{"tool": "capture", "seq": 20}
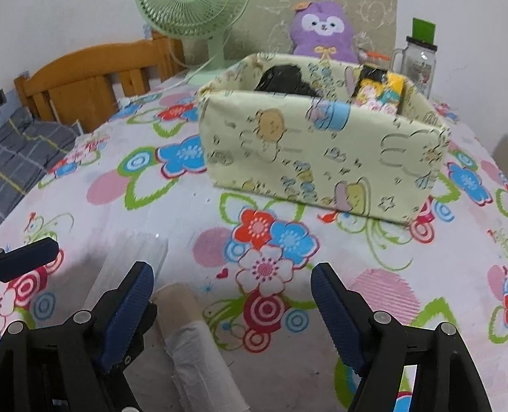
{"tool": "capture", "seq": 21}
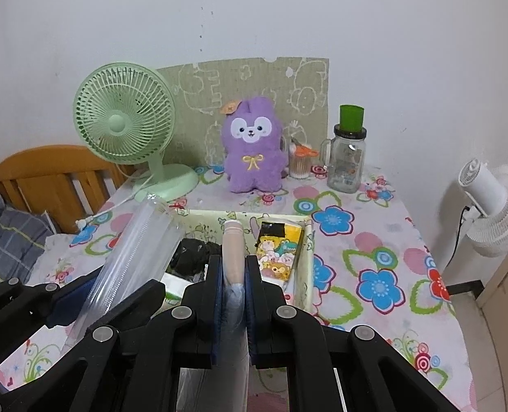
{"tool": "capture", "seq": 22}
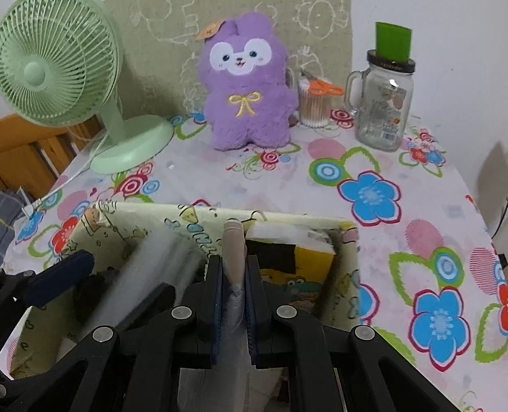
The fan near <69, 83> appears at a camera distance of 22.2 cm.
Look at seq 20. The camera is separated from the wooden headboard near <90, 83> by 67.8 cm.
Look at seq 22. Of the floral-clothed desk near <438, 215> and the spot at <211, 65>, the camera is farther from the spot at <211, 65>.
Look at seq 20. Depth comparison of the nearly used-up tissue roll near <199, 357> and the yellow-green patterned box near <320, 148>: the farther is the yellow-green patterned box.
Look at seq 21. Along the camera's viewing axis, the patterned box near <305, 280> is 25.1 cm out.
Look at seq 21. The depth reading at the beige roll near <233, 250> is 11.6 cm.
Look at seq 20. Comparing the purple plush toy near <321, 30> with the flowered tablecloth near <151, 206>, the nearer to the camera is the flowered tablecloth.
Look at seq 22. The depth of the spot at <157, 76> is 42.4 cm.
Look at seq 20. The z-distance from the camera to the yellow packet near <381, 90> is 22.8 cm.
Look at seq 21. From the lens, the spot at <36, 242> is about 70.0 cm away.
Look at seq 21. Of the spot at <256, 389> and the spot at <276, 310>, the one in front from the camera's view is the spot at <276, 310>.
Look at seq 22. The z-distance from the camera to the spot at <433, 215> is 25.5 cm.
